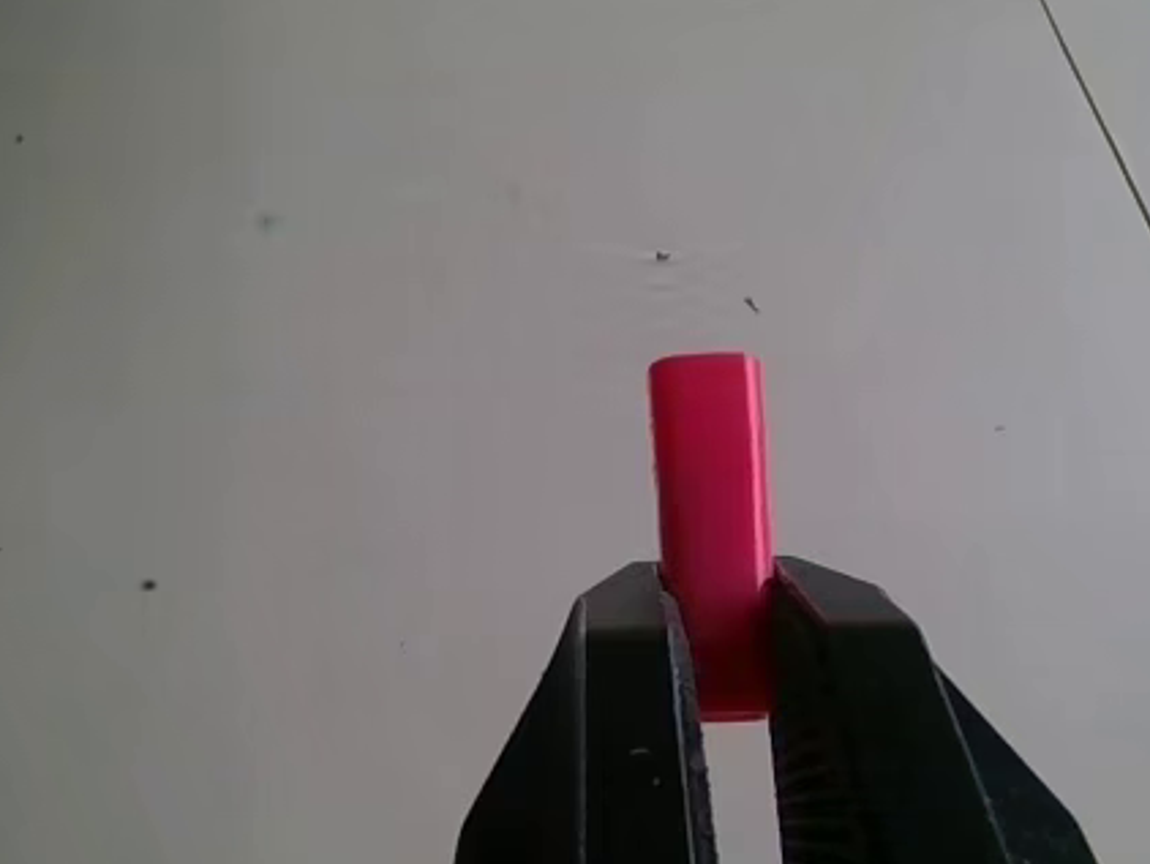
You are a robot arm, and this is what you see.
### Width across the cap, please. Give it in inches.
0.4 inches.

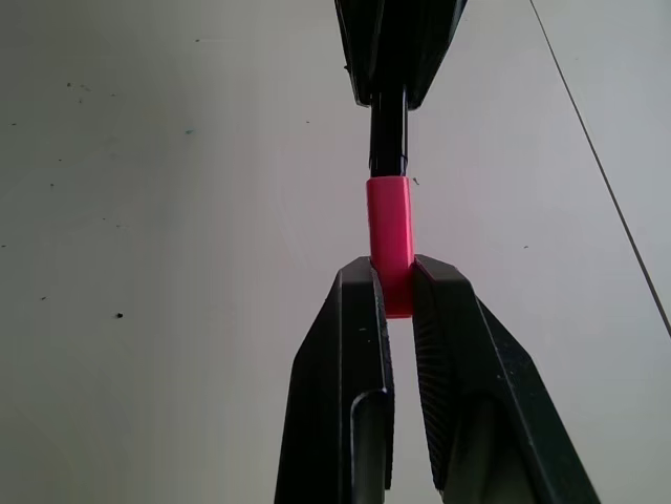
### Width across the pink-red cap, please. Give it in inches.
0.4 inches.

